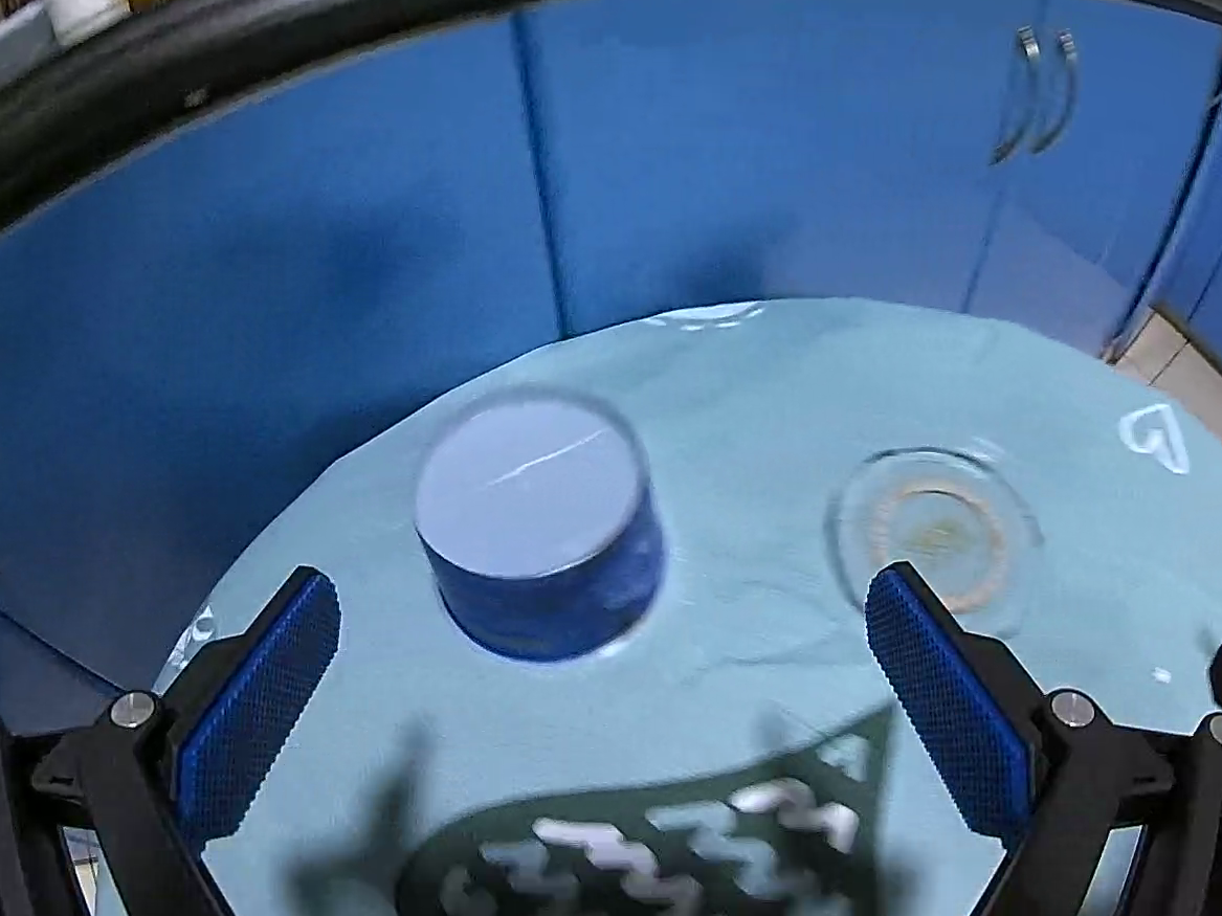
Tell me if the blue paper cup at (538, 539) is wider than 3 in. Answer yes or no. No
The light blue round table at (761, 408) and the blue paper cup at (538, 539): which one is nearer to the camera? Closer: the blue paper cup
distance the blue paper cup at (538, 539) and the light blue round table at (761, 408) Around 12.7 cm, point to point.
